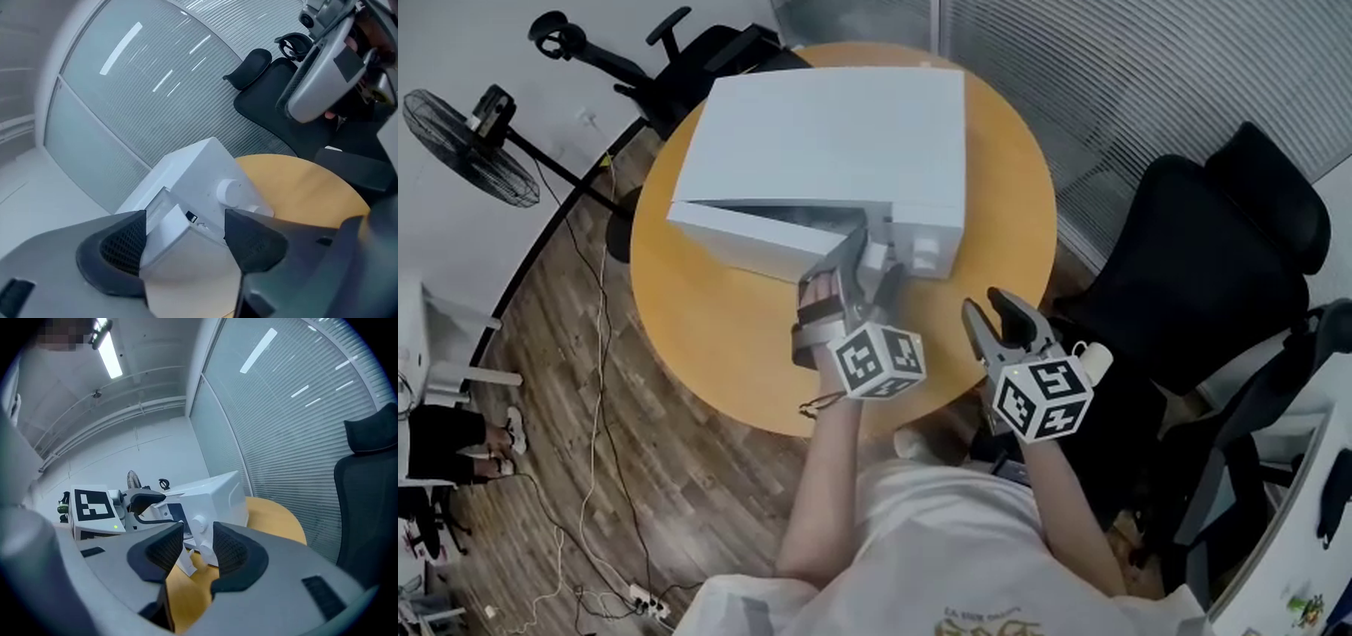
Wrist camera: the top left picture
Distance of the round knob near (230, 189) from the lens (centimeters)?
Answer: Roughly 14.5cm.
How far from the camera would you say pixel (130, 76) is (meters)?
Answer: It's 0.634m away.
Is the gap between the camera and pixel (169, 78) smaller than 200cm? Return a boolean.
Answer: true
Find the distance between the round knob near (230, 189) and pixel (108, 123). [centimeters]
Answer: approx 105.9cm
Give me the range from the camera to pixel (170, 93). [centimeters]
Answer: Its depth is about 71.0cm.
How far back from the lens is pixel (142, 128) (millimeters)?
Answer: Depth: 806mm.
